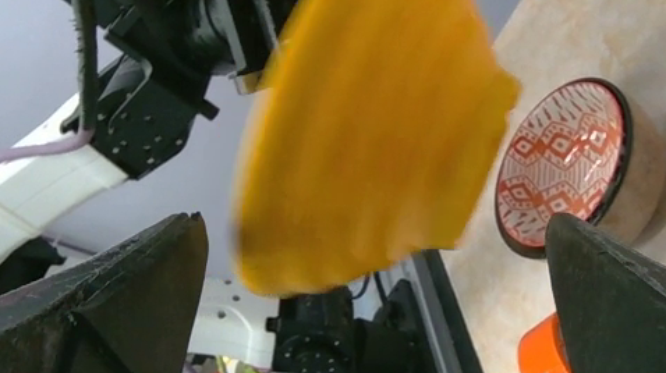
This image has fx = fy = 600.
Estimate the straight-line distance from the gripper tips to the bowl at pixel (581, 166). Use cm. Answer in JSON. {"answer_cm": 32.6}
